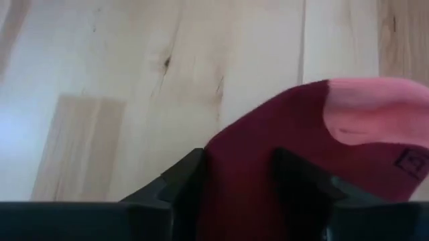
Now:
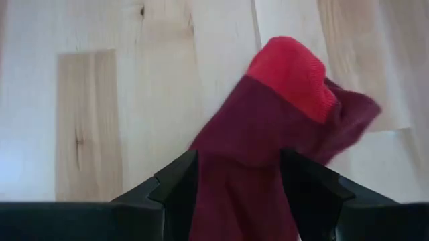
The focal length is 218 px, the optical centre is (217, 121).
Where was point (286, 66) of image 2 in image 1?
hidden
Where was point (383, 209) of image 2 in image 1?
on the gripper
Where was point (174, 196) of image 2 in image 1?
on the gripper
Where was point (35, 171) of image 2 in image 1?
out of view
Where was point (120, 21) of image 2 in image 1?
[139, 68]
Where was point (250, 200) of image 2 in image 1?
out of view
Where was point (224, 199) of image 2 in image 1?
out of view
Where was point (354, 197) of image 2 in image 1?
on the gripper
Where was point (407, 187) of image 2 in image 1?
out of view
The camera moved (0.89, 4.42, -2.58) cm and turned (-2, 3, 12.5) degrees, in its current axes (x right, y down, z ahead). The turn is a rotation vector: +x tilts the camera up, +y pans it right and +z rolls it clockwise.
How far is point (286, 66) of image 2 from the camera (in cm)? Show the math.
Same point in image 1: hidden, so can't triangulate
Estimated depth ≈ 13.1 cm
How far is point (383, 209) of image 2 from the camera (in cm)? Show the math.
Same point in image 1: it moves with the camera, so can't triangulate
Estimated depth ≈ 4.7 cm
